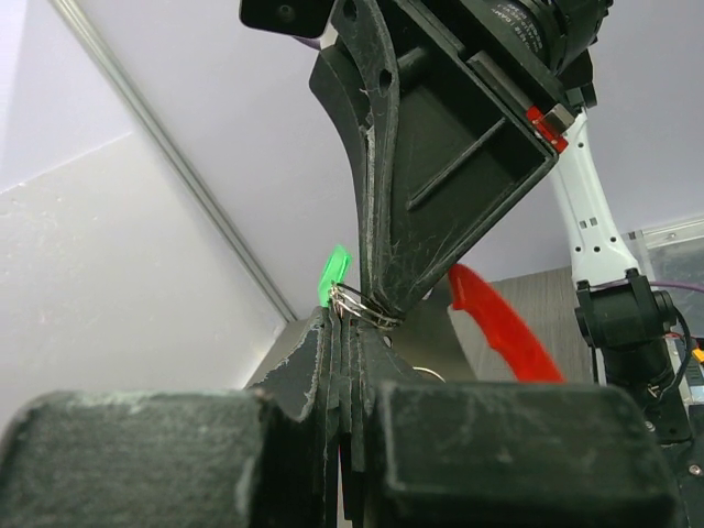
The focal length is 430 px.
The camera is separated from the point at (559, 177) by 18.6 in.
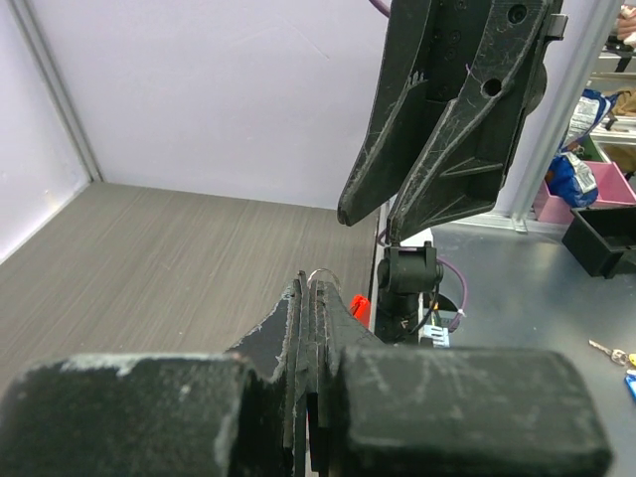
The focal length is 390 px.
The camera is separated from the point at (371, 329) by 24.8 in.
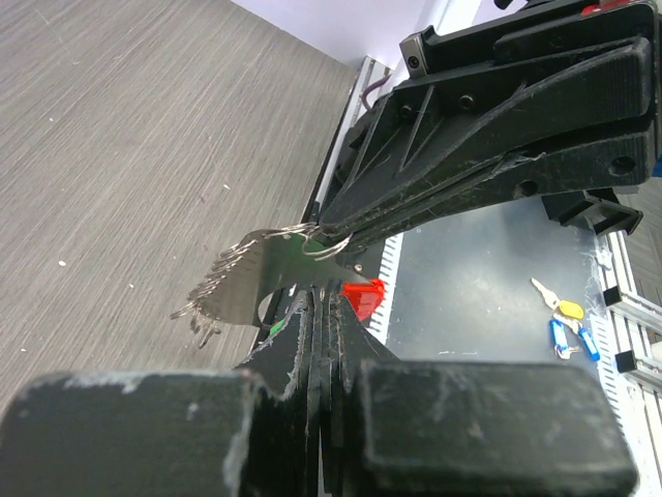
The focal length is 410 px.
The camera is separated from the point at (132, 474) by 1.2 in.
